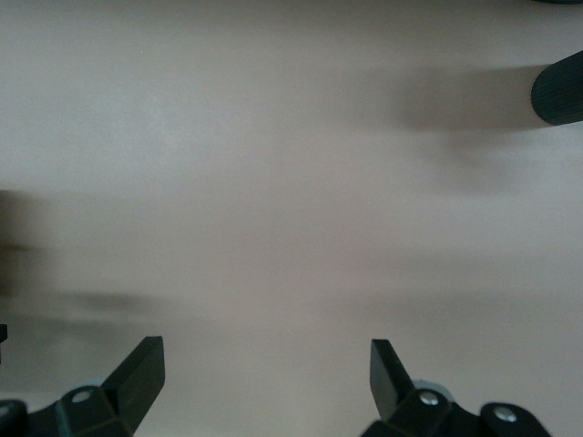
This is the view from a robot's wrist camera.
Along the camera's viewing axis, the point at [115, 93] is 22.0in out.
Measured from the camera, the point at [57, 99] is 22.0in away.
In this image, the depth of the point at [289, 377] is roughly 24.2in.
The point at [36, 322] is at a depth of 23.9in.
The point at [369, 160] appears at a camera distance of 22.4in.
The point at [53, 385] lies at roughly 24.4in from the camera.
